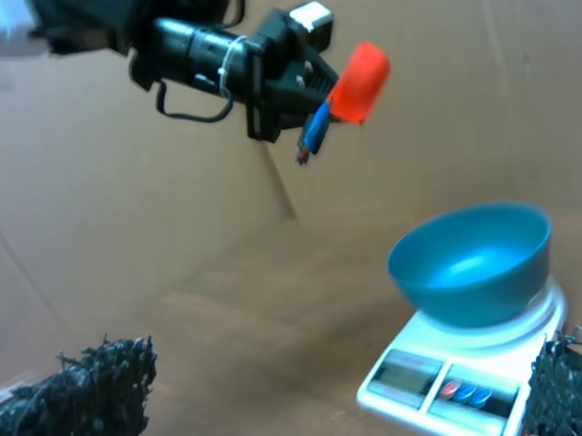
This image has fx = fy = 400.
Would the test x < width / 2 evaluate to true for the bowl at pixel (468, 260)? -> no
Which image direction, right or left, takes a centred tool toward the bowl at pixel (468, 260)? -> right
